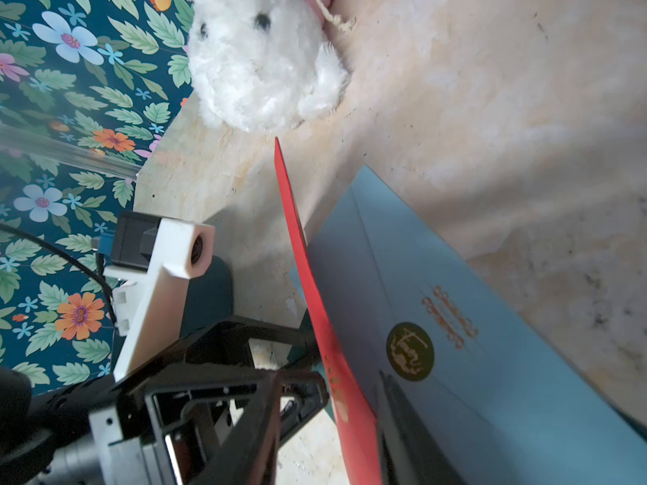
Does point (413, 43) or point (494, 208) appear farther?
point (413, 43)

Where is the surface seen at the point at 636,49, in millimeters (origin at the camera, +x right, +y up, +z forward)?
(131, 75, 114)

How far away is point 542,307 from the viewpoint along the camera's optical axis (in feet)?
0.41

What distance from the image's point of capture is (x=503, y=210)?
0.14 metres

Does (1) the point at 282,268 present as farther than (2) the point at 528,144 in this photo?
Yes

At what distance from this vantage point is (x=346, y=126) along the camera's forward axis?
22.2 centimetres

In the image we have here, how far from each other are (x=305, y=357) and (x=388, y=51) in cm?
21.5

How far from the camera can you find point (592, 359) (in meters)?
0.11

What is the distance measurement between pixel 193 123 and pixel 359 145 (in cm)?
42.2

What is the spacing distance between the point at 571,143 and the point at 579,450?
0.12 meters

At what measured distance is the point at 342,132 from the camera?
22.5cm

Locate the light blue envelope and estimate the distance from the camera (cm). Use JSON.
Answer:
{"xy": [465, 336], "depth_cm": 14.3}

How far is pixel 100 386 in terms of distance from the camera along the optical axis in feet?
0.48

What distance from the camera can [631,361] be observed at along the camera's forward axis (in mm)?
105

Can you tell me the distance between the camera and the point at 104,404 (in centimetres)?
12.2

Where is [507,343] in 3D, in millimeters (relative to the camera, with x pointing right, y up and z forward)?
(87, -44, 131)

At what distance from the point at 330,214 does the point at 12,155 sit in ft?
2.84
